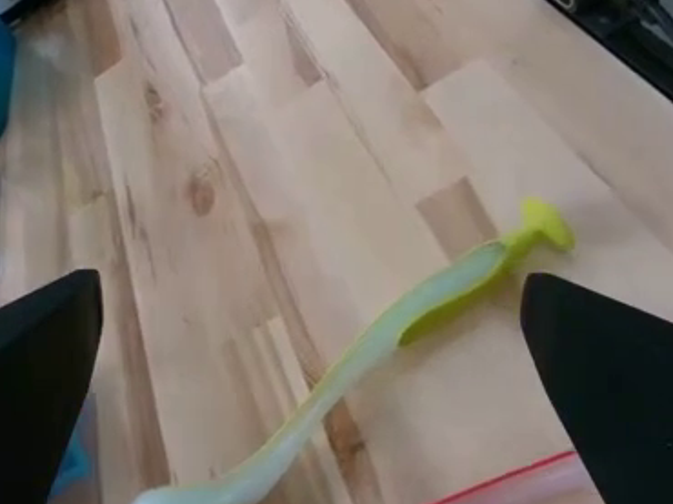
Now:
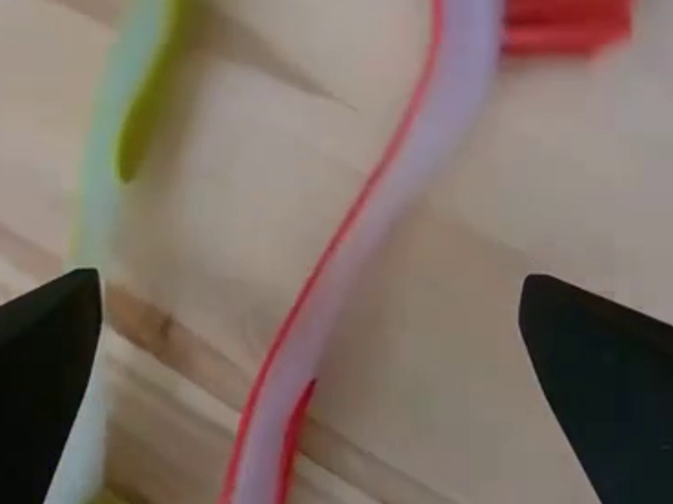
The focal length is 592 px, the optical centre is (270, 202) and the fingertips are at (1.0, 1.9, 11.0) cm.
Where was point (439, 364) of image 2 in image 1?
out of view
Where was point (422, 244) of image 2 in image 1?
out of view
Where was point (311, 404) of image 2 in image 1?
out of view
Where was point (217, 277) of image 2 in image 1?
[412, 446]
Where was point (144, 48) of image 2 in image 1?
[463, 282]
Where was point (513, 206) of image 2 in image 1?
out of view
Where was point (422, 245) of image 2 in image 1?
out of view
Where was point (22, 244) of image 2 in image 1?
[304, 335]
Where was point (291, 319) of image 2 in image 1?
out of view
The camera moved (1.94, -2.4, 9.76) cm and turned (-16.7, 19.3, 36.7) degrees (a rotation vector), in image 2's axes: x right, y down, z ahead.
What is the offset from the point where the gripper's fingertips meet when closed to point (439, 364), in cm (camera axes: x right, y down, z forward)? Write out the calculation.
In image 1: out of view, so can't triangulate
Estimated depth ≈ 17.5 cm
Right of the camera = (x - centre x) · depth / focal length = (439 - 270) · 17.5 / 592 = 5.0 cm
Down from the camera = (y - centre y) · depth / focal length = (364 - 202) · 17.5 / 592 = 4.8 cm
Offset = (right, down, depth) - fingertips = (5.0, 4.8, 17.5) - (1.0, 1.9, 11.0) = (4.0, 2.9, 6.5) cm
Is that point where the fingertips would close? no
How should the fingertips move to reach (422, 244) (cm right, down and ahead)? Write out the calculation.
In image 1: out of view, so can't triangulate
Estimated depth ≈ 17.6 cm
Right of the camera = (x - centre x) · depth / focal length = (422 - 270) · 17.6 / 592 = 4.5 cm
Down from the camera = (y - centre y) · depth / focal length = (244 - 202) · 17.6 / 592 = 1.2 cm
Offset = (right, down, depth) - fingertips = (4.5, 1.2, 17.6) - (1.0, 1.9, 11.0) = (3.5, -0.7, 6.6) cm
Is that point where the fingertips would close? no
